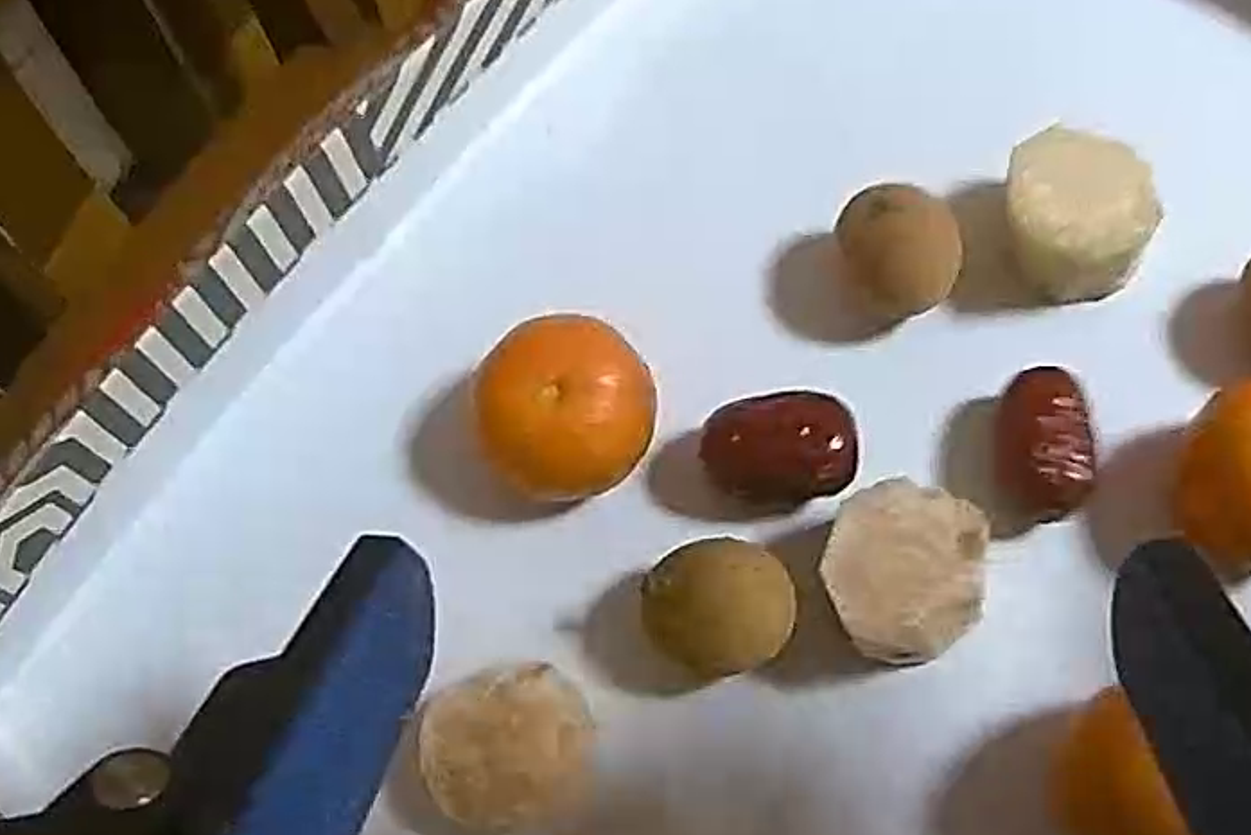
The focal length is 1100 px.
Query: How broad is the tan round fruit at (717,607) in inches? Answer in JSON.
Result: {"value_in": 1.0}
